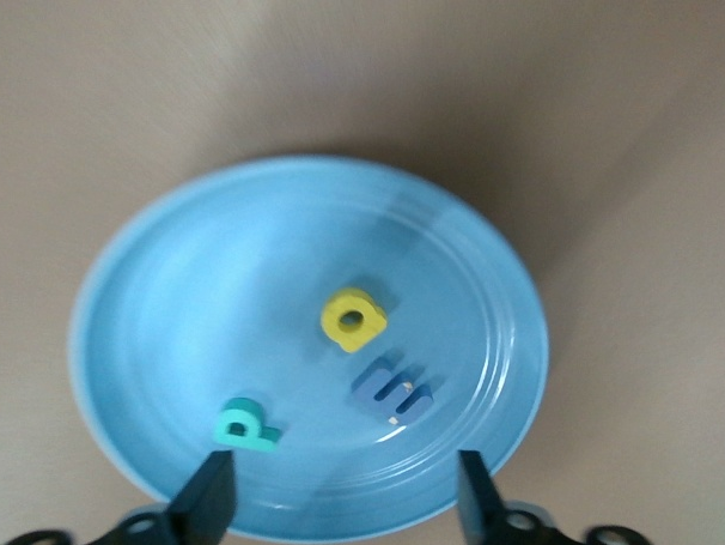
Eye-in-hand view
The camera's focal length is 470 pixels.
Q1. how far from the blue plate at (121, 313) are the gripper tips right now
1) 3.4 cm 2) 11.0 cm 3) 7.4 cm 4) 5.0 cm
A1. 2)

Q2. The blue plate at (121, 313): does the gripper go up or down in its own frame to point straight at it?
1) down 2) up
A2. 2)

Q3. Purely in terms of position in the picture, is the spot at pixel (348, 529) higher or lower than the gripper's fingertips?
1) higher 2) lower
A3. 2)

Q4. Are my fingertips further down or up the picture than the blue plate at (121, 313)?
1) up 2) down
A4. 2)

